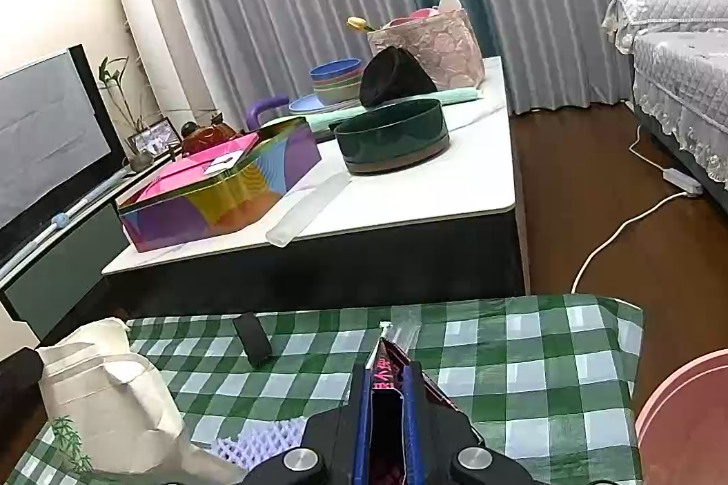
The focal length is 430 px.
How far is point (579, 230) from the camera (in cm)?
102.7
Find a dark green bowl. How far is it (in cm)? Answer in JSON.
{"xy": [384, 139], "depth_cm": 48.7}
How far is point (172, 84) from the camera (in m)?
1.789
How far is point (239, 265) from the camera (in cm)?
46.9
